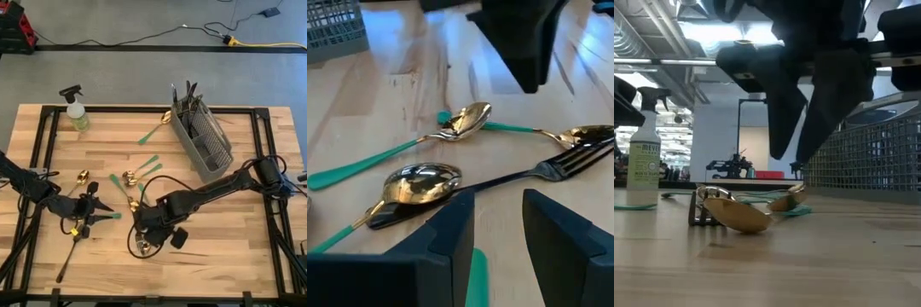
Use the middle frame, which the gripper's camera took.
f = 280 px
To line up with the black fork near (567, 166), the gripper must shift right.
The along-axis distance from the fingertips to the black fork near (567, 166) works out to 0.116m.
